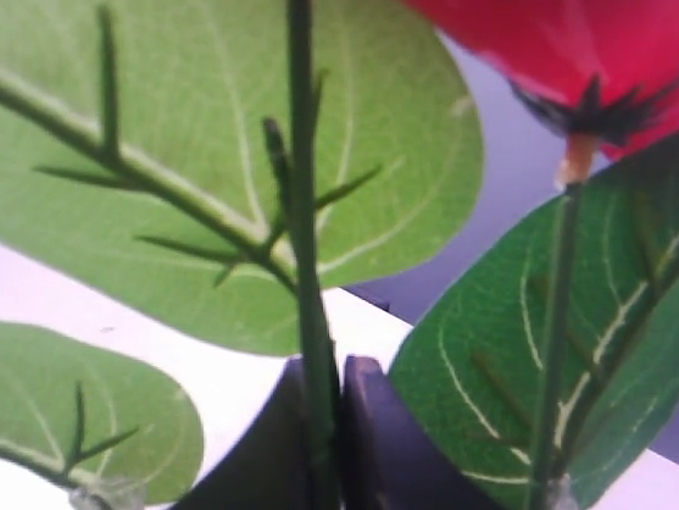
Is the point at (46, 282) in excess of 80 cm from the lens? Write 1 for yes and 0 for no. 0
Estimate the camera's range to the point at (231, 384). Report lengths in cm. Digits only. 41.8
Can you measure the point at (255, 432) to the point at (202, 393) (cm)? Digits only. 33.4
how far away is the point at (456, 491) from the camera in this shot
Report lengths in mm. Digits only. 74
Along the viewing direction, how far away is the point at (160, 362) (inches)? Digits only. 17.1
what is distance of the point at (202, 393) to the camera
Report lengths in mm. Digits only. 406
